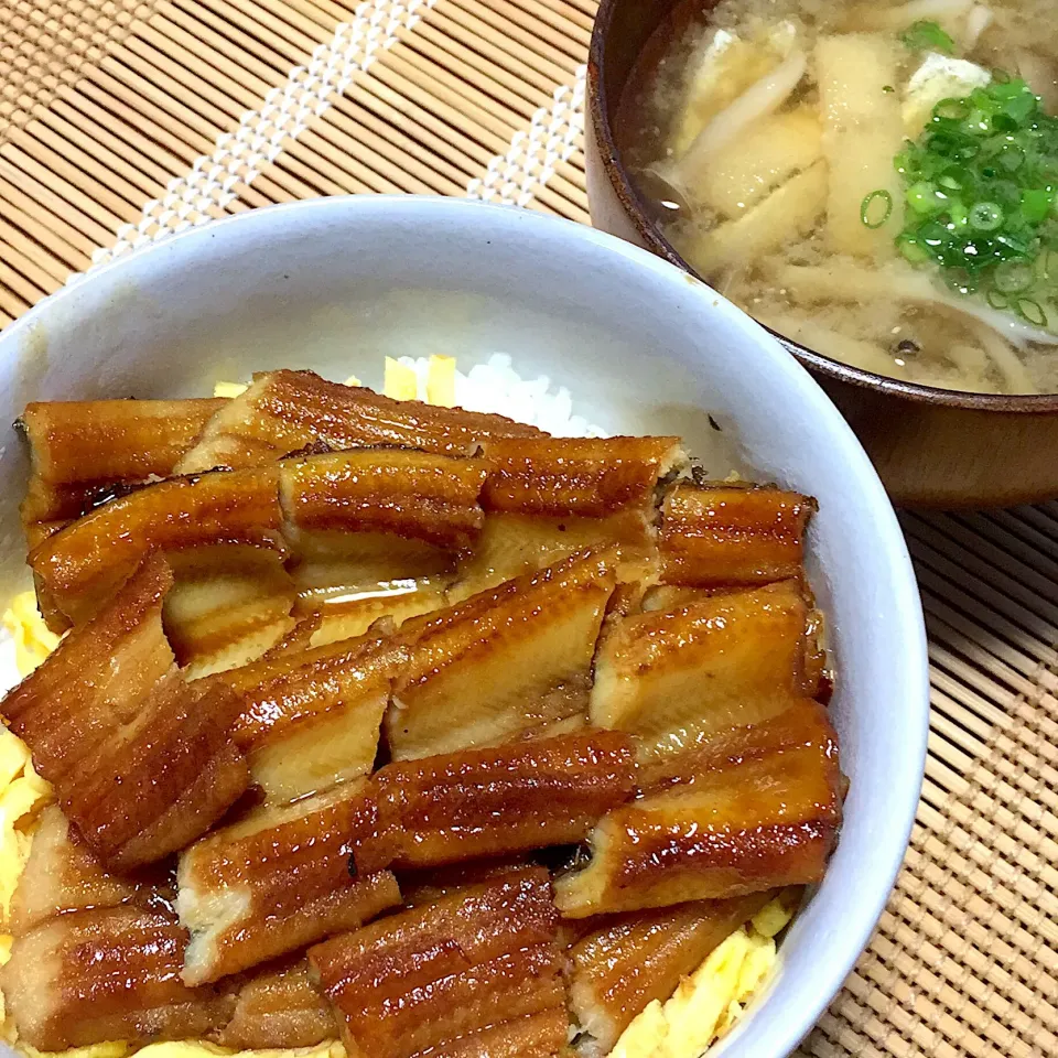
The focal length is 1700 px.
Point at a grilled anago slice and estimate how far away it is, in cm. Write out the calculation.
Location: (332, 423)
Edges: (206, 427), (533, 427)
Span in the image = 533 - 206 = 327 px
Actual span: about 5.5 cm
Depth = focal length * actual span / span in the image = 1700 * 5.5 / 327 = 28.6 cm
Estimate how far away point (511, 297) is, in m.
0.31
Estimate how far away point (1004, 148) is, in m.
0.34
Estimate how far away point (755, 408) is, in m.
0.28
